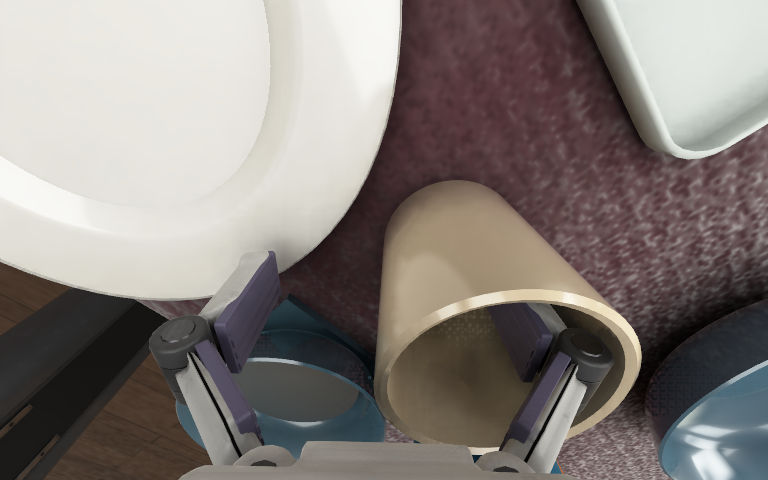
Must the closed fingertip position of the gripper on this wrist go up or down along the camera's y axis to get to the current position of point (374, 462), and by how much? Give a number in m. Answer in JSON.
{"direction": "down", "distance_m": 0.023}

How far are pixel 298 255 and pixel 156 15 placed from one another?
0.362ft

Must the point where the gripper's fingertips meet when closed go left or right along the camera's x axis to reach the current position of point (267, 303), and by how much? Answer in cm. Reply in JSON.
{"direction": "left", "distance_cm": 4.8}

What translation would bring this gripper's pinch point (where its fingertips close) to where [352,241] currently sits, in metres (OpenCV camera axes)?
(-0.018, -0.016, 0.030)

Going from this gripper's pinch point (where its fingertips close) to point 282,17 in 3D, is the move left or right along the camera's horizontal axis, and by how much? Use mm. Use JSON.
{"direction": "left", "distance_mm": 37}

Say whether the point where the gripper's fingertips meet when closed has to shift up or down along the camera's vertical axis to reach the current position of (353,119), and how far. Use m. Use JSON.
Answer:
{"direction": "up", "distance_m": 0.066}

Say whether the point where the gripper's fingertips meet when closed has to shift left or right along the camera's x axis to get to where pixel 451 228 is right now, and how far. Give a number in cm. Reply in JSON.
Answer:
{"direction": "right", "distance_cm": 2.3}

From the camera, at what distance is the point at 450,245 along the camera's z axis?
92mm

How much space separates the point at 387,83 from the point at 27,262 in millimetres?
209

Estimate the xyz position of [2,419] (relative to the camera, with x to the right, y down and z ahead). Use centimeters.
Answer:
(-54.7, 25.8, 41.9)

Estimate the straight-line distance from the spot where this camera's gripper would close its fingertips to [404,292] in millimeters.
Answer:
47

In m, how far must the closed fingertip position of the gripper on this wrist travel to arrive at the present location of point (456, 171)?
0.063

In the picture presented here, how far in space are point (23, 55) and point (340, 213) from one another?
14.3cm

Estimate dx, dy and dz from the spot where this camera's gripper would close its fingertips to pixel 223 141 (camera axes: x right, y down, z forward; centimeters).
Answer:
(-7.4, -6.2, 0.0)

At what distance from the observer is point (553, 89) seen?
127 mm

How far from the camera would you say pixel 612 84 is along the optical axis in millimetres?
125

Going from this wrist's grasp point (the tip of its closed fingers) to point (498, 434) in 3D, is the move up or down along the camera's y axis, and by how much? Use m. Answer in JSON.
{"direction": "down", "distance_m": 0.055}

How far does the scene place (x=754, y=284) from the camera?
177 millimetres

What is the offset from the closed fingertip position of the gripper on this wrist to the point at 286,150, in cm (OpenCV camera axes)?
(-4.2, -5.6, -0.8)

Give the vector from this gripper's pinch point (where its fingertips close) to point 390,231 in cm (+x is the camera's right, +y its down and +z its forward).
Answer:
(0.3, -2.1, 0.4)
